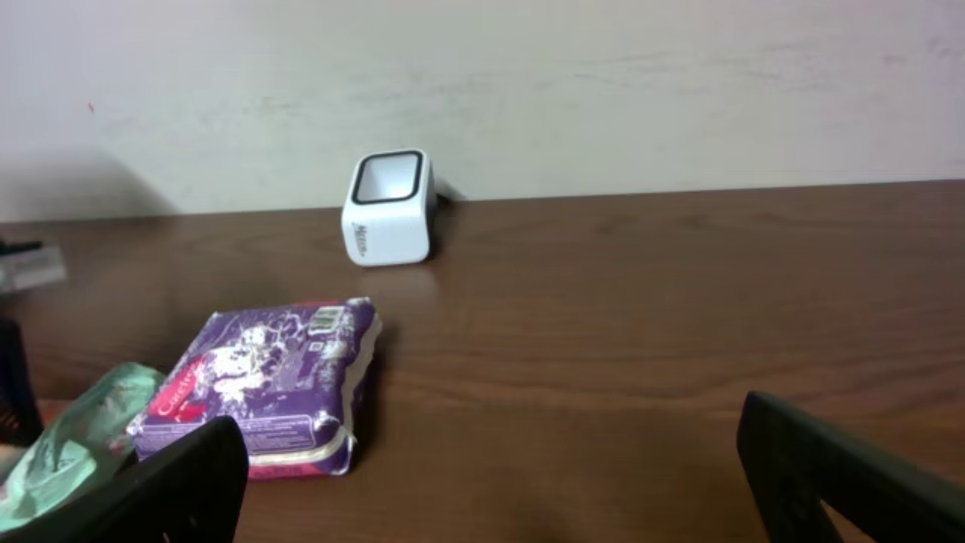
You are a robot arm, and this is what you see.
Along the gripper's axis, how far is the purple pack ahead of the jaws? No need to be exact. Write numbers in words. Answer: eighteen centimetres
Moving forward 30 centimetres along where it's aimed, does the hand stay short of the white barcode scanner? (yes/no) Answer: yes
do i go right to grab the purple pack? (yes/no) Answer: no
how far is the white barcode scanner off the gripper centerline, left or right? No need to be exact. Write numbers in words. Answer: left nine centimetres
